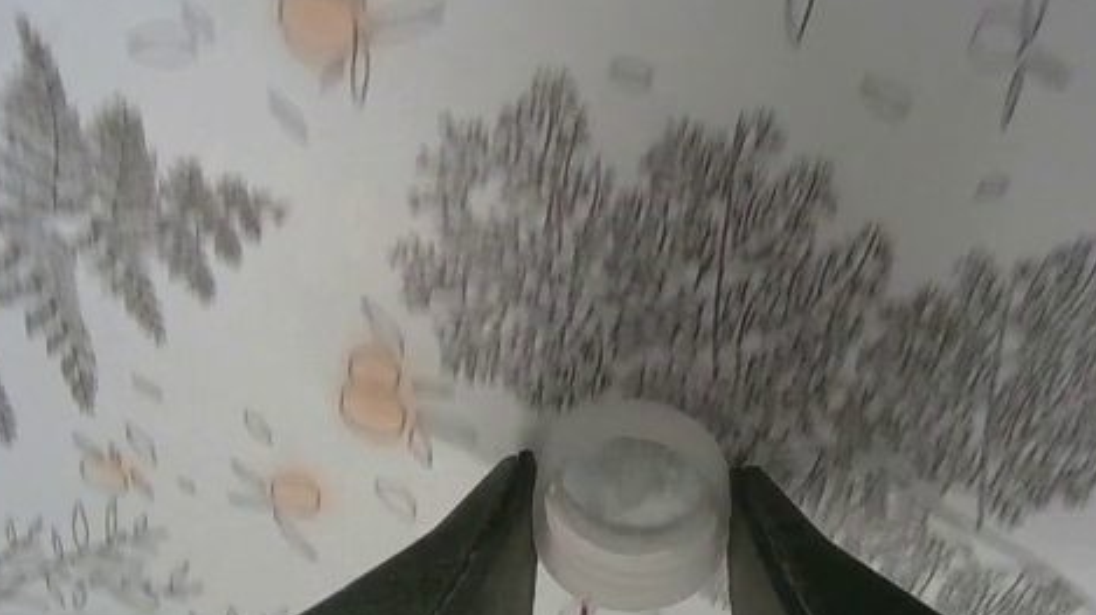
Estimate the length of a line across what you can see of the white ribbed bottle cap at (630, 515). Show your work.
Physical size ≈ 3.3 cm
Edges: (630, 401), (630, 609)
Size in the image = 609 − 401 = 208 px
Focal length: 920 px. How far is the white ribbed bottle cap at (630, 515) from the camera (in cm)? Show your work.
Depth = focal length × physical size ÷ size in the image = 920 × 3.3 ÷ 208 = 14.6 cm
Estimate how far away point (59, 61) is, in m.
0.123
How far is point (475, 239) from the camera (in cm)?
13.2
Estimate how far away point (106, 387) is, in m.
0.149
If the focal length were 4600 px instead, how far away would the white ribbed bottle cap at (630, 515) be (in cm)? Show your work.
Depth = focal length × physical size ÷ size in the image = 4600 × 3.3 ÷ 208 = 73.0 cm
